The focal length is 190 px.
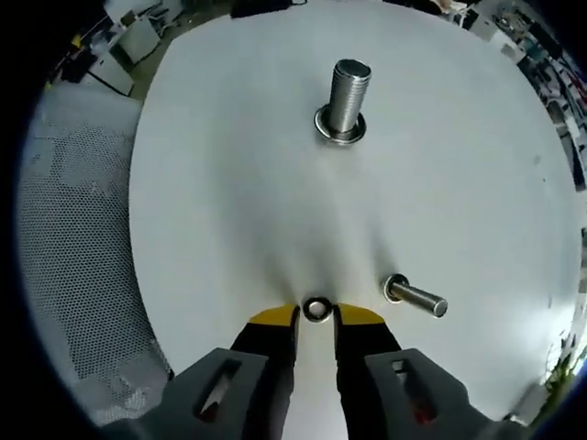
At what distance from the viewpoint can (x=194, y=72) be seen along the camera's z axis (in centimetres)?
15.0

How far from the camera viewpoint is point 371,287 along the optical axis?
0.120 meters

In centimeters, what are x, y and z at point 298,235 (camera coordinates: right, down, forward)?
(-0.7, 0.9, 12.5)

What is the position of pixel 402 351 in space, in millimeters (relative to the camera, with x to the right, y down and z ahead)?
(36, 51, 57)

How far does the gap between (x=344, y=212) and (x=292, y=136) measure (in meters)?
0.068

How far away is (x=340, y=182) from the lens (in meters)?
0.129

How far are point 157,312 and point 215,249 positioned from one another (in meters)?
0.089

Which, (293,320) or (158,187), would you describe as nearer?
(293,320)

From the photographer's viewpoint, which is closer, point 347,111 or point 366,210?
point 347,111

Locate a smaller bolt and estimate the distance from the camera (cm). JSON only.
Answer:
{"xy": [418, 298], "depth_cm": 7.5}

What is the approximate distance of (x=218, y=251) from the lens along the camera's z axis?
12.3 cm

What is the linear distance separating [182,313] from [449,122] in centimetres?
29.7

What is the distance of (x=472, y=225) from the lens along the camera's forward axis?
0.125m

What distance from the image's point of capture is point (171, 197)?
0.129 meters

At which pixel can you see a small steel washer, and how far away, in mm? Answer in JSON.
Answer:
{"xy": [317, 309], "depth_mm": 117}

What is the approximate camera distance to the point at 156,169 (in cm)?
13.3

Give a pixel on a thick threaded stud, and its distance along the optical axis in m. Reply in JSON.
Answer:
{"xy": [346, 92], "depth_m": 0.082}

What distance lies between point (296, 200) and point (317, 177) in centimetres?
2.1

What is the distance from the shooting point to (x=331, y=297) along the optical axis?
0.391ft

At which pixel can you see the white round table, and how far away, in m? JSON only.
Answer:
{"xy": [229, 183], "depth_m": 0.130}

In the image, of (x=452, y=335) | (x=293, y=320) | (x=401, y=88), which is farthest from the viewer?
(x=401, y=88)
